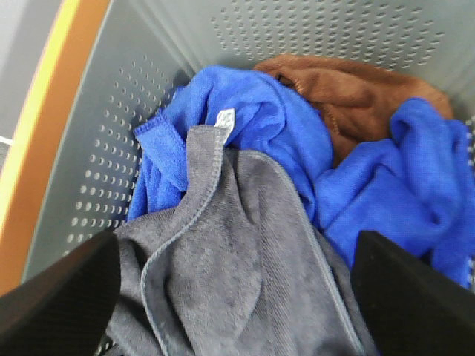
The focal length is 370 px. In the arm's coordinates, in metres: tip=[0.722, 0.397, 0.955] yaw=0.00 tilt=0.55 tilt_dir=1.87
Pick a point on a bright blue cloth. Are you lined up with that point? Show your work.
Bright blue cloth: pixel (260, 126)
Where the gripper would land: (265, 240)
Error right in the image ≈ -0.007 m
Error up in the image ≈ 0.087 m
Image right, in the arm's axes = (cos(yaw), sin(yaw)) = (cos(0.00), sin(0.00)) = (1.000, 0.000)
Image up, in the arm's axes = (-sin(yaw), cos(yaw)) = (0.000, 1.000)
Move = error right · image right + error up · image up = -0.007 · (1.000, 0.000) + 0.087 · (0.000, 1.000) = (-0.007, 0.087) m
New position = tip + move = (0.722, 0.397) + (-0.007, 0.087) = (0.715, 0.484) m
Length of the move = √((-0.007)² + 0.087²) = 0.087 m
Lined up (within 0.02 m)? 0.087 ≥ 0.02, so no
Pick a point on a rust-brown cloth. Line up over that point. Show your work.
Rust-brown cloth: pixel (356, 89)
Where the gripper would land: (265, 240)
Error right in the image ≈ 0.071 m
Error up in the image ≈ 0.125 m
Image right, in the arm's axes = (cos(yaw), sin(yaw)) = (cos(0.00), sin(0.00)) = (1.000, 0.000)
Image up, in the arm's axes = (-sin(yaw), cos(yaw)) = (0.000, 1.000)
Move = error right · image right + error up · image up = 0.071 · (1.000, 0.000) + 0.125 · (0.000, 1.000) = (0.071, 0.125) m
New position = tip + move = (0.722, 0.397) + (0.071, 0.125) = (0.793, 0.522) m
Length of the move = √(0.071² + 0.125²) = 0.144 m
Lined up before the move (within 0.02 m)? 0.144 ≥ 0.02, so no
